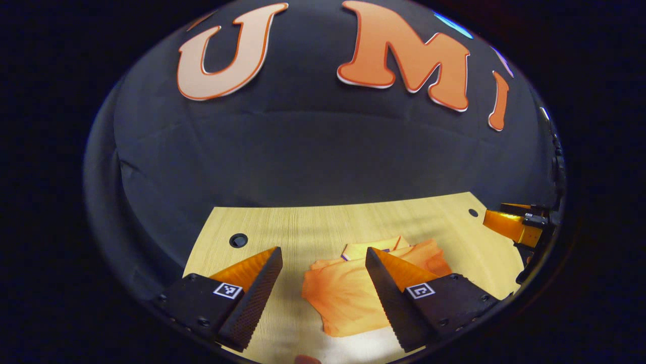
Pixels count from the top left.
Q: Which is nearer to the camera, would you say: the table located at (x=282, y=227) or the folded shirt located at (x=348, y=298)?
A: The folded shirt
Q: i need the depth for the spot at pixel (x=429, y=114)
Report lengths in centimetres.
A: 25.5 cm
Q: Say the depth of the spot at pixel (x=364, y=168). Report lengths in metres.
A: 0.343 m
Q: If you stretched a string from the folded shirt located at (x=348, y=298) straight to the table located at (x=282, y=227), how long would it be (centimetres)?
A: 21.4 cm
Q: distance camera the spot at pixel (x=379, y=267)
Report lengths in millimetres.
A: 105 mm
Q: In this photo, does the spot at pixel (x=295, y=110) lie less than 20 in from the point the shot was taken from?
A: Yes
